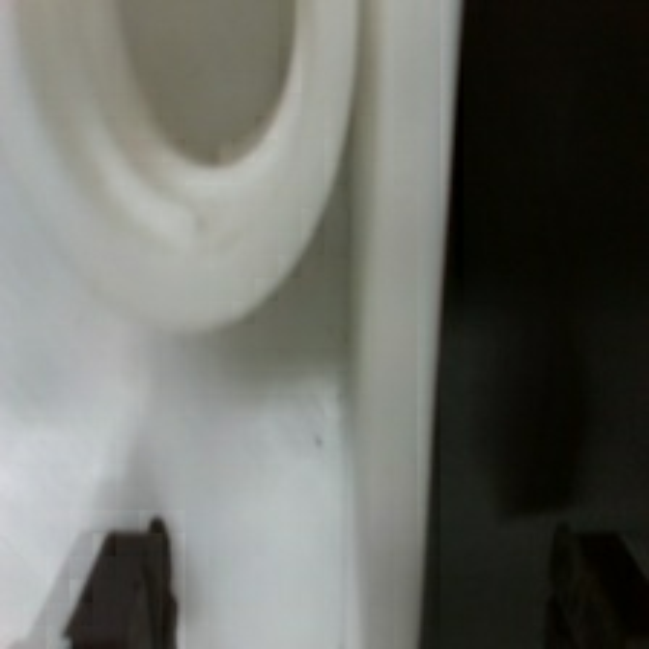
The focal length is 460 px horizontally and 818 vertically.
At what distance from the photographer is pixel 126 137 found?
75 mm

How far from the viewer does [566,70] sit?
0.083m

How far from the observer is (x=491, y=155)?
0.086 meters

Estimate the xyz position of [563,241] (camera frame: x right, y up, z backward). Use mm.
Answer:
(46, 9, -90)

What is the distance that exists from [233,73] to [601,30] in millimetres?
65

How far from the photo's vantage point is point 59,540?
3.80 inches

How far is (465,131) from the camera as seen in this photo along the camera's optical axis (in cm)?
8.4

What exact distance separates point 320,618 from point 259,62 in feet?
0.226

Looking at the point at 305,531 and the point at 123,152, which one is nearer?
the point at 123,152

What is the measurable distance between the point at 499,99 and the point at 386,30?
1.00 inches

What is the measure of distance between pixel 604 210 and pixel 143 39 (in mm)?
87

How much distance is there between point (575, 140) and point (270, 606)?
83 mm

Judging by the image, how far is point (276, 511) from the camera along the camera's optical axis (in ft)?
0.321

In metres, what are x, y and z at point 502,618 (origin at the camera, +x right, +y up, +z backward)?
(0.041, -0.040, -0.109)

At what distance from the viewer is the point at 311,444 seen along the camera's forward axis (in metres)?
0.095

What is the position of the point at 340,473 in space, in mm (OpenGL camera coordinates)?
(2, -18, -97)

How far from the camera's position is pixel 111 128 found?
0.074m

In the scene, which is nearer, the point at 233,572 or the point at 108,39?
the point at 108,39

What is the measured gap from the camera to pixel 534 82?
0.272ft

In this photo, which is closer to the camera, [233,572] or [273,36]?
[273,36]
